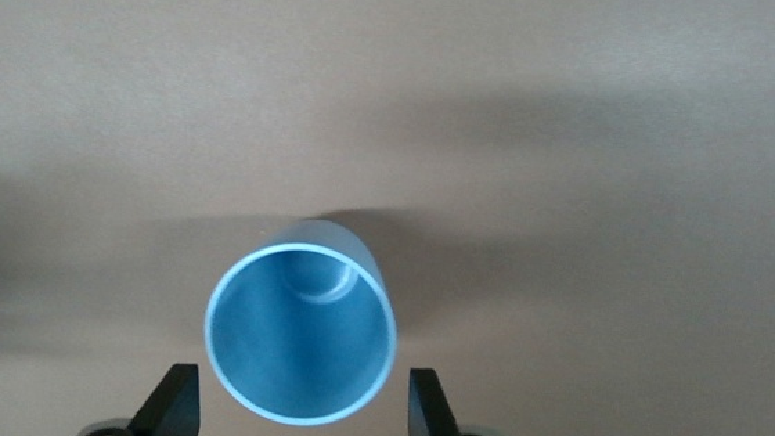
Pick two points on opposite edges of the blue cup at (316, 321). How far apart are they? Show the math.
Physical size ≈ 7.9 cm
Edges: (223, 384), (381, 279)
Size in the image = √((381 - 223)² + (384 - 279)²) = 190 px
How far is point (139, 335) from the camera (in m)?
0.33
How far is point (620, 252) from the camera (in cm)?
31.0
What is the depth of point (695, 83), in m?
0.29
